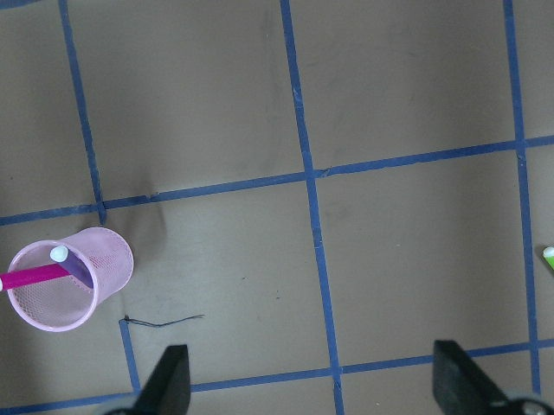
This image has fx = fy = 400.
- camera-to-purple pen distance: 35.5 cm.
- the purple pen sideways correction: Left by 20.6 cm.
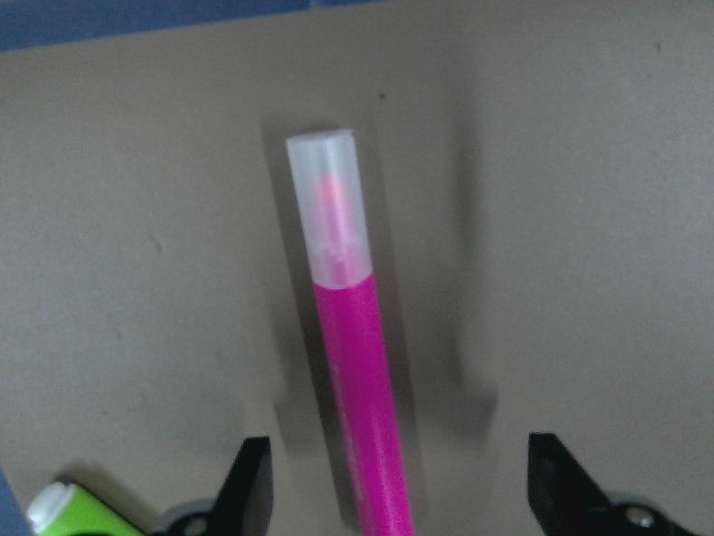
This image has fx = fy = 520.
- camera-to-purple pen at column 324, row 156 distance: 11.7 cm.
- the purple pen sideways correction: Left by 2.0 cm.
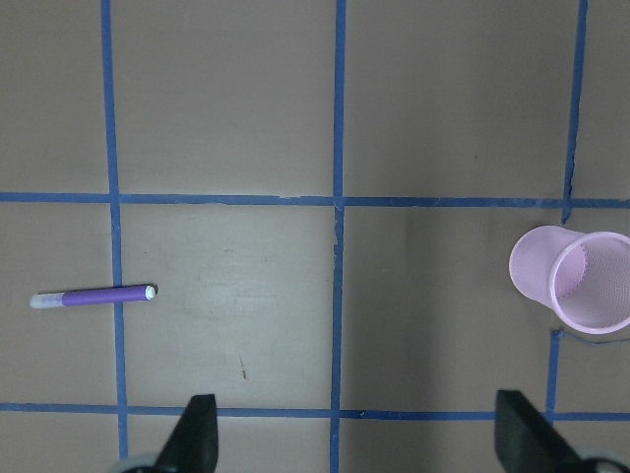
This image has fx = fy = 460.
- camera-to-cup at column 572, row 271 distance: 48.9 cm.
- the cup at column 572, row 271 sideways correction: Right by 26.1 cm.
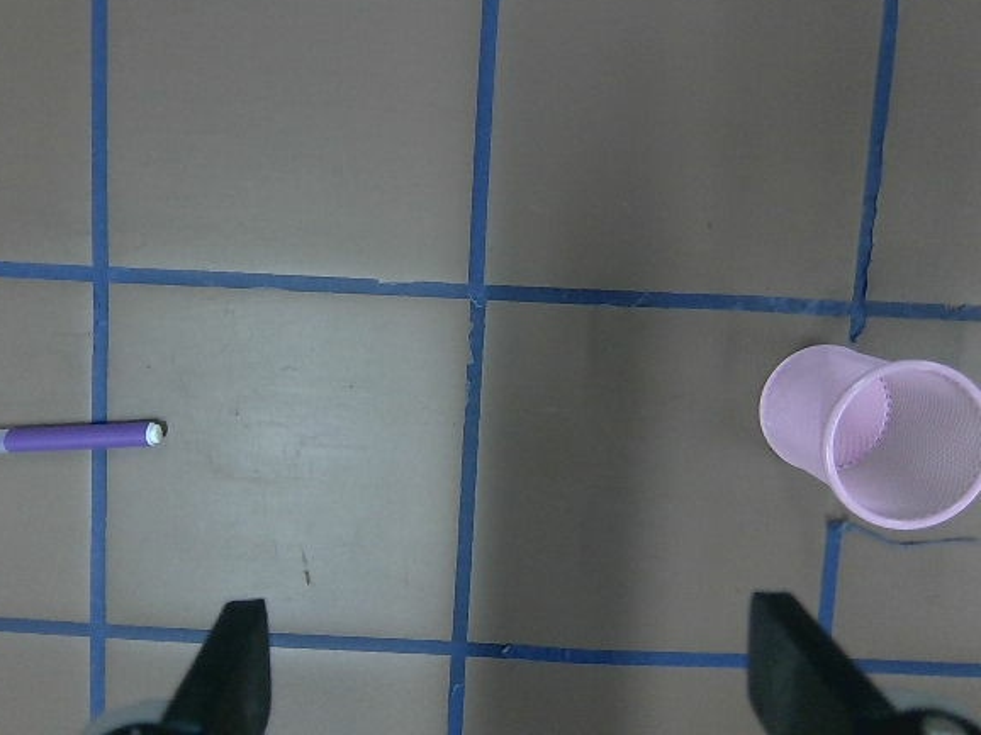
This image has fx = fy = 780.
- camera-to-purple pen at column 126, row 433 distance: 49.8 cm.
- the cup at column 885, row 430 sideways correction: Right by 26.9 cm.
